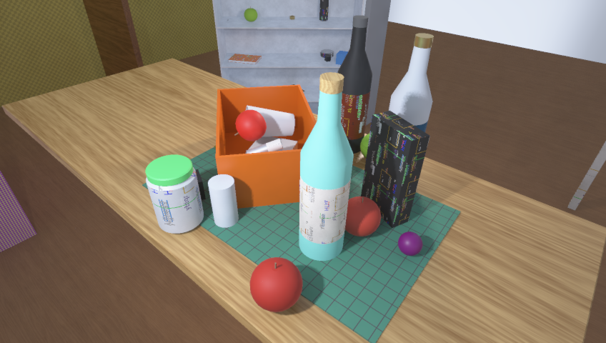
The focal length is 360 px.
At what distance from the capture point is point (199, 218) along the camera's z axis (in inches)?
25.69

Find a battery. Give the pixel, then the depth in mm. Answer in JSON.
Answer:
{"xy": [267, 147], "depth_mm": 703}

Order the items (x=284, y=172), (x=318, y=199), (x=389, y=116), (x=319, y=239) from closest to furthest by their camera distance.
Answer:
(x=318, y=199) → (x=319, y=239) → (x=389, y=116) → (x=284, y=172)

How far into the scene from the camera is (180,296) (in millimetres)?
1447

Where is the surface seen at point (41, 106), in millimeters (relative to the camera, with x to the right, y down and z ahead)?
(-756, -189, 1048)

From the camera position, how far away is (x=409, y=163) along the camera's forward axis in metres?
0.584

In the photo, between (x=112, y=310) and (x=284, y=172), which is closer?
(x=284, y=172)

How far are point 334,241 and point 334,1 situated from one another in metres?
2.084

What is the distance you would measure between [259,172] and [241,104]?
29.5 cm

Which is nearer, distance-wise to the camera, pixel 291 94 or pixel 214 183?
pixel 214 183

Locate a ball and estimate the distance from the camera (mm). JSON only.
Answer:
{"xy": [410, 244], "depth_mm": 588}

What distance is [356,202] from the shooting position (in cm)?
62.1

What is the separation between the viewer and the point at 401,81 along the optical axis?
2.173ft

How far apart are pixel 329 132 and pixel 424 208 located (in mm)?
331

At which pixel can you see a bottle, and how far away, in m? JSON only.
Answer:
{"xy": [325, 176], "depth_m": 0.499}

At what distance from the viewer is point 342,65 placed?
0.775m

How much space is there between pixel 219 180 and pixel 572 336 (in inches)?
22.58

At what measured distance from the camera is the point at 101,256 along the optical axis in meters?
1.609

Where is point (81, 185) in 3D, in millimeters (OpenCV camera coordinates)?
(-1227, 77, 2013)

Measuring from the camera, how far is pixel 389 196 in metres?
0.643
